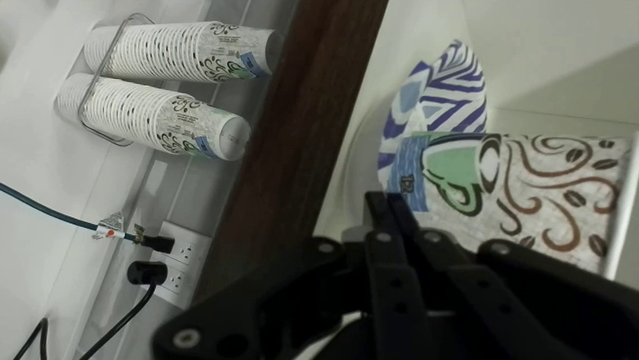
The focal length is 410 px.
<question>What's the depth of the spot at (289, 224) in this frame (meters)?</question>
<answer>0.200</answer>
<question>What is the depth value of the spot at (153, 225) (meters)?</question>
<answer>0.705</answer>
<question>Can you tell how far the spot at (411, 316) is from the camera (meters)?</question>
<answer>0.086</answer>
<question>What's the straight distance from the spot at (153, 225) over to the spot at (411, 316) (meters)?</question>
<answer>0.692</answer>
